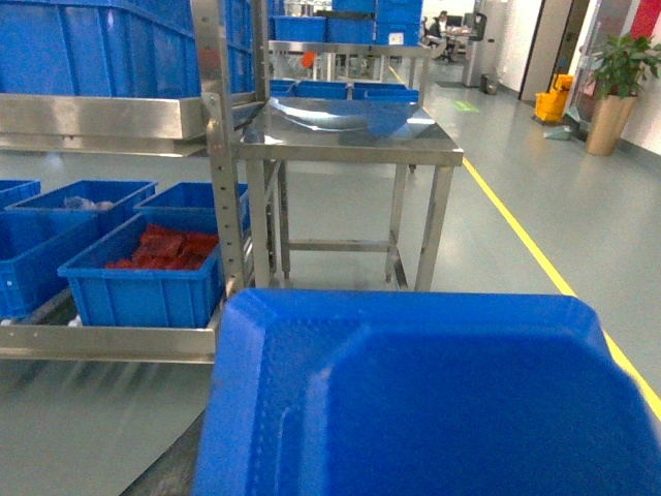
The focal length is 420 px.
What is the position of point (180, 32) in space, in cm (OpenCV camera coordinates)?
(-37.0, -52.4, 96.0)

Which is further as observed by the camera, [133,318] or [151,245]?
[151,245]

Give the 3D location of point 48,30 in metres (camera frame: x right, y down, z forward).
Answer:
(-0.498, -0.389, 0.709)

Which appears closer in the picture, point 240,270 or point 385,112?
point 240,270

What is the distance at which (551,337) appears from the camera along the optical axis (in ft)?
0.209

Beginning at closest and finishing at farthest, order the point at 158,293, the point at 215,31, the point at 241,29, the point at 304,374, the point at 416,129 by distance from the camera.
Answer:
1. the point at 304,374
2. the point at 215,31
3. the point at 158,293
4. the point at 416,129
5. the point at 241,29

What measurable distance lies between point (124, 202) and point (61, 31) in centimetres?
92.5

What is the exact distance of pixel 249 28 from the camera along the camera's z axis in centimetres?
144.4

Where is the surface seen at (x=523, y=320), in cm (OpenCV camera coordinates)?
(2.9, 1.0, 6.6)

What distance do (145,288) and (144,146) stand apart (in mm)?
386

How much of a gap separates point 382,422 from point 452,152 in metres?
1.030

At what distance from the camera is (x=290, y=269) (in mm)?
2009

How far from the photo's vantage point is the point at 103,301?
1037mm

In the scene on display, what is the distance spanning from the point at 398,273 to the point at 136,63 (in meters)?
1.138

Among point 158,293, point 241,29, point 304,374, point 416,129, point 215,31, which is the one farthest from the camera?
point 241,29

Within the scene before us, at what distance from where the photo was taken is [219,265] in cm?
115.6

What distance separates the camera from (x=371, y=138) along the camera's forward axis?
109.3 centimetres

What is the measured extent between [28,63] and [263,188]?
52.5cm

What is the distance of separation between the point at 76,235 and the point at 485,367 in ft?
4.851

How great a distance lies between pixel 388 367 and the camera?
0.200 feet

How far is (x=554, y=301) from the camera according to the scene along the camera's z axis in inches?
3.08

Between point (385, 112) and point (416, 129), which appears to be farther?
point (385, 112)

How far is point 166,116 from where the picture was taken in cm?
76.4
